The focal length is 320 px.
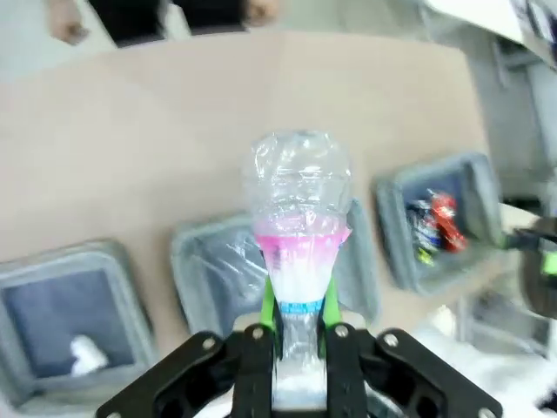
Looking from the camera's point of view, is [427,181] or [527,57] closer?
[427,181]

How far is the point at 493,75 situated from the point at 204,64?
9.151 ft

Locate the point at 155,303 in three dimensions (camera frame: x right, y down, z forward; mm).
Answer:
(-189, 135, 438)

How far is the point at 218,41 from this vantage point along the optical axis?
1.474 ft

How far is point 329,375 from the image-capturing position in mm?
91

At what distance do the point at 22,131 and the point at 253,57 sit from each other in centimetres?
39.2

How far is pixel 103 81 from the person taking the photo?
39.3cm

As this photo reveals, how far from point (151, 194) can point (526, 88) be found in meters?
3.632

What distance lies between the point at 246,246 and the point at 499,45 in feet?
10.603

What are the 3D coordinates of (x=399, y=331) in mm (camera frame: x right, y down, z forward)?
(44, 44, 106)

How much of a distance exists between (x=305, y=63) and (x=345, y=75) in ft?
0.265

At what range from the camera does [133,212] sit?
42.4cm

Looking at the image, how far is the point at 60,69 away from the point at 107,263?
31.0 centimetres

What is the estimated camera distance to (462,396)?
0.070m

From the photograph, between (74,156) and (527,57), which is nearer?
(74,156)

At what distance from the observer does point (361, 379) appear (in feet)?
0.289

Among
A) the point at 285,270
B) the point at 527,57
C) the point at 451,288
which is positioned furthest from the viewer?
the point at 527,57

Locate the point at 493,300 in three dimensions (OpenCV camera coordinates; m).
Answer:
(1.695, 0.690, 2.057)

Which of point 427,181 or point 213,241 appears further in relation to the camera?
point 427,181

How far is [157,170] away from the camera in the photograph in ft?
1.422

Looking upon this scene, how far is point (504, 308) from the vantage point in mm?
2130

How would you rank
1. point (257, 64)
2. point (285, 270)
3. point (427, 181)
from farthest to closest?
point (427, 181)
point (257, 64)
point (285, 270)

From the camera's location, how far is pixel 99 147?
0.401 meters
